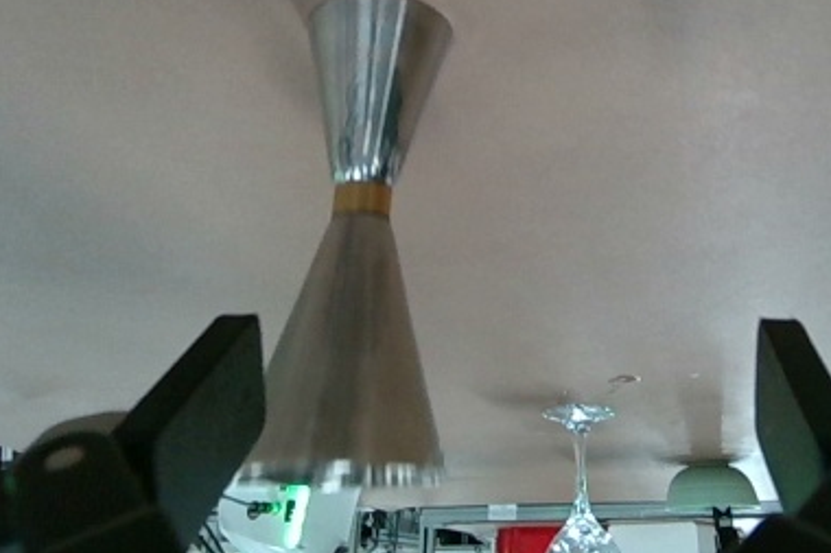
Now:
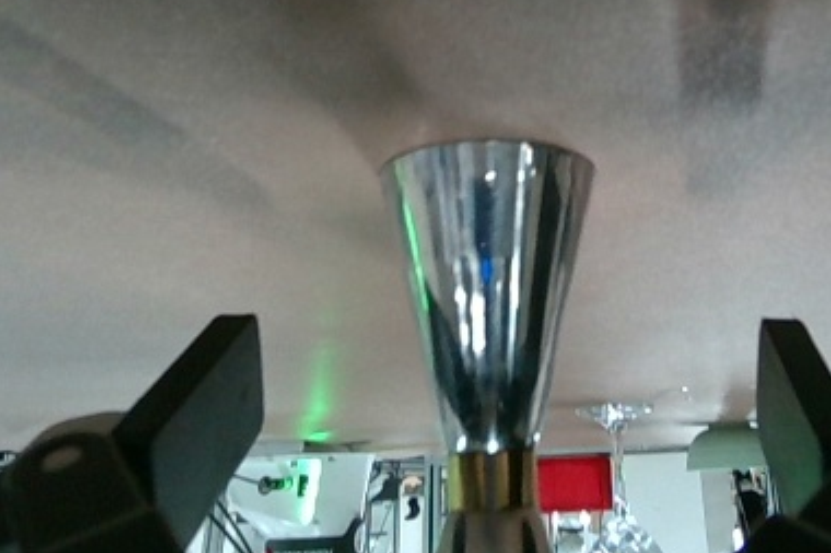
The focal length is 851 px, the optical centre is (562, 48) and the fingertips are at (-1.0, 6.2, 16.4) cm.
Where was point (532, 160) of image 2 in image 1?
[402, 24]
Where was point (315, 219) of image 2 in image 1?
[267, 78]
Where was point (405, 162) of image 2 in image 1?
[321, 17]
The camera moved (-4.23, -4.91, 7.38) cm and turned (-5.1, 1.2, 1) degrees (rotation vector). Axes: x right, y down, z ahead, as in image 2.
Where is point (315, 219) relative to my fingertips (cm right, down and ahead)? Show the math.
In image 1: (267, 78)
Lens distortion: small
With the camera's turn undone = (267, 78) rotated by (5.1, -1.2, -1) degrees = (247, 7)
Parallax in y = 7 - 219 = -212 px
Pixels from centre = 7 - 48 = -41 px
Depth = (focal length · move down - pixels from centre · move ahead) / parallax = (851 · (-4.91) - (-41) · 7.38) / (-212) = (-4178.41 - (-302.58)) / (-212) = -3875.83 / (-212) = 18.3 cm
Right of the camera = (x - centre x) · depth / focal length = (315 - 562) · 18.3 / 851 = -5.3 cm
Down from the camera = (y - centre y) · depth / focal length = (219 - 48) · 18.3 / 851 = 3.7 cm
From the fingertips = (right, down, depth) - fingertips = (-5.3, 3.7, 18.3) - (-1.0, 6.2, 16.4) = (-4.3, -2.5, 1.9) cm
Between the fingers? no
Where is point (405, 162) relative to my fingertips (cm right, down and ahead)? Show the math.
In image 1: (321, 17)
Lens distortion: small
With the camera's turn undone = (321, 17) rotated by (5.1, -1.2, -1) degrees = (299, -55)
Parallax in y = -55 - 162 = -217 px
Pixels from centre = -55 - 48 = -103 px
Depth = (focal length · move down - pixels from centre · move ahead) / parallax = (851 · (-4.91) - (-103) · 7.38) / (-217) = (-4178.41 - (-760.14)) / (-217) = -3418.27 / (-217) = 15.8 cm
Right of the camera = (x - centre x) · depth / focal length = (405 - 562) · 15.8 / 851 = -2.9 cm
Down from the camera = (y - centre y) · depth / focal length = (162 - 48) · 15.8 / 851 = 2.1 cm
From the fingertips = (right, down, depth) - fingertips = (-2.9, 2.1, 15.8) - (-1.0, 6.2, 16.4) = (-1.9, -4.1, -0.6) cm
Between the fingers? no
